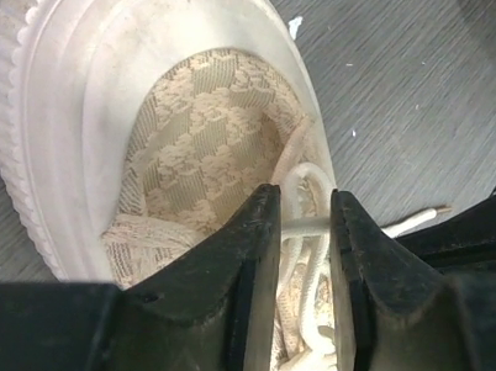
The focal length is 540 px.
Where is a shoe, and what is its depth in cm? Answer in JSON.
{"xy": [152, 112], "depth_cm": 13.2}
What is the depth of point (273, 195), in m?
0.133
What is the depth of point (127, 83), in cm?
12.3
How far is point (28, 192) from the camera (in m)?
0.135
